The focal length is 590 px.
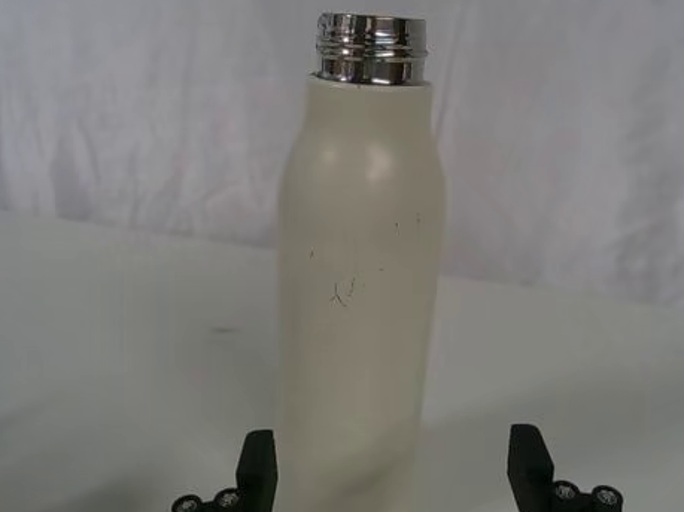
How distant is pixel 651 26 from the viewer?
500mm

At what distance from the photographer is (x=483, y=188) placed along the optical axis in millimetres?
589

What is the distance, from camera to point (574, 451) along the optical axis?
338mm

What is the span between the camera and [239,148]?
64.6 cm

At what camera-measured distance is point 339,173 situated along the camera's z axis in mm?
195

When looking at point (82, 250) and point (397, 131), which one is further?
point (82, 250)

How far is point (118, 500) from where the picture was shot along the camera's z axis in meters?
0.296

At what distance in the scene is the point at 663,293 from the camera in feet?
1.904

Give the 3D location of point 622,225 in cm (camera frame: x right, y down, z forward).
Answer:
(27.8, -3.0, 56.8)

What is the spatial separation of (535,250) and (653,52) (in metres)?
0.213

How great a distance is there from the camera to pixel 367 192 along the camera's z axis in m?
0.194

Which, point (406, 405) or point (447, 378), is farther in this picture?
point (447, 378)

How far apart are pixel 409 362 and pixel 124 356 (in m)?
0.267

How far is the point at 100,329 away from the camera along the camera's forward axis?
454 mm

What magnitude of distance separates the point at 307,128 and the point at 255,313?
305mm

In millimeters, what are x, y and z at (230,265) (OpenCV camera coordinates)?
(-108, 9, 578)

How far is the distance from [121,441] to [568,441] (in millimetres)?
262

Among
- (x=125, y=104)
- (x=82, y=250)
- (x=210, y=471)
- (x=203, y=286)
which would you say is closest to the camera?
(x=210, y=471)

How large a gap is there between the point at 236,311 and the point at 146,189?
0.915 feet

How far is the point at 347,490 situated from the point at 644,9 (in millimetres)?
480

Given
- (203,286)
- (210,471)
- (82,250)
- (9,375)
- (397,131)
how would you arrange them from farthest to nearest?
(82,250)
(203,286)
(9,375)
(210,471)
(397,131)

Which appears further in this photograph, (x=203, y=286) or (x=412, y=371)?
(x=203, y=286)

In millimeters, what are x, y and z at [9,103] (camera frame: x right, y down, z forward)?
(-388, -179, 702)
